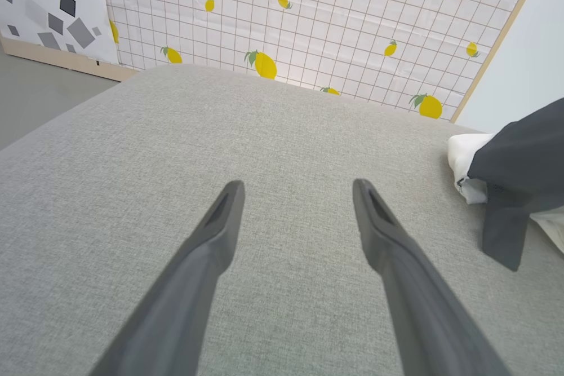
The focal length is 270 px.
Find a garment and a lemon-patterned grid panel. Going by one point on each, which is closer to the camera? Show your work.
Garment: at (558, 156), depth ≈ 19.8 cm
Lemon-patterned grid panel: at (293, 32), depth ≈ 86.0 cm
Comparison: 19.8 < 86.0
Closer: garment
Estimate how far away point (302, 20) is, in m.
0.836
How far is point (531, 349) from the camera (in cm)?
17.7
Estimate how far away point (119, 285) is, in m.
0.167
